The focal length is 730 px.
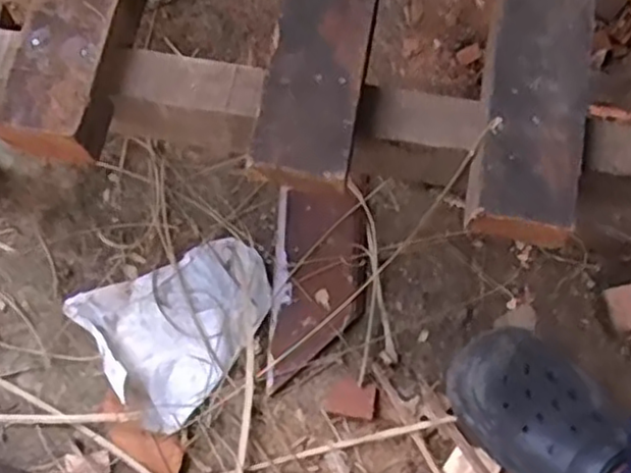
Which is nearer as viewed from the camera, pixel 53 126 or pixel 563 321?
pixel 53 126

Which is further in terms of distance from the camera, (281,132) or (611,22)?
(611,22)

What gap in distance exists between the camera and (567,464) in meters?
0.609

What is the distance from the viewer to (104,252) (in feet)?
2.367

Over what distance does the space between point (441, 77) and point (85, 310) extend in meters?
0.445

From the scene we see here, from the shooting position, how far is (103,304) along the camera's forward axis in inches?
27.56

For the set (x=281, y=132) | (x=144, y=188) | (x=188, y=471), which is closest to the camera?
(x=281, y=132)

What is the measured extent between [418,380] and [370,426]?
2.48 inches

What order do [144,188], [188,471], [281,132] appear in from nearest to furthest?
[281,132] → [188,471] → [144,188]

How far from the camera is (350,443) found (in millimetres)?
676

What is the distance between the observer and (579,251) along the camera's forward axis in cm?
73.9

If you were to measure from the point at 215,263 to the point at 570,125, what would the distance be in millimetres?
392

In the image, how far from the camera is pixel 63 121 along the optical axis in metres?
0.439

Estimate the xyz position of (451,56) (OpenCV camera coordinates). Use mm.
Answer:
(148, -196, 799)

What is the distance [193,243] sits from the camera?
734 millimetres

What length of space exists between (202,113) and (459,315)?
0.359m

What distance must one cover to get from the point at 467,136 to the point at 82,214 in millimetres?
445

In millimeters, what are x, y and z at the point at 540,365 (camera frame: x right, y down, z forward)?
(200, 115, 646)

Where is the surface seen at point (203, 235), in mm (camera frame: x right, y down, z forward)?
(-114, 0, 739)

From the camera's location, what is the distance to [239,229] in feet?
2.420

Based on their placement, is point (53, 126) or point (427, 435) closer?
point (53, 126)

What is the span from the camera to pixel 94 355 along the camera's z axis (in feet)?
2.270

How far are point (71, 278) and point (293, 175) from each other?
38.1 cm
